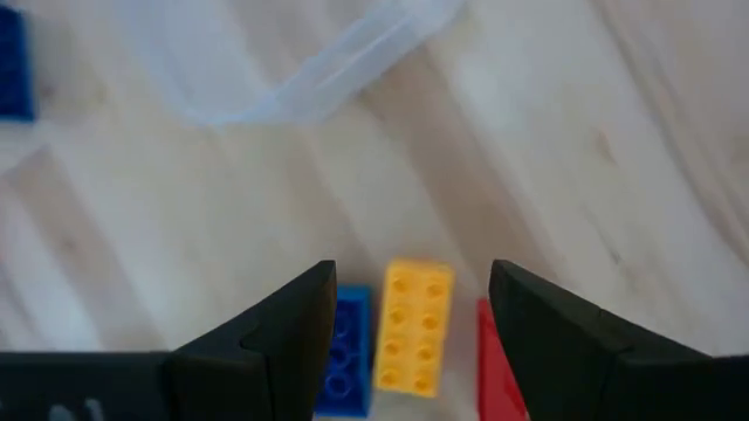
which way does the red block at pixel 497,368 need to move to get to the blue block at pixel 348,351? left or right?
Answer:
Left.
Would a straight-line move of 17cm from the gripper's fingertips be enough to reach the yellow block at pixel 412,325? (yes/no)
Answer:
Yes.
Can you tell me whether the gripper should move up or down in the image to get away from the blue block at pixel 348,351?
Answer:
Up.
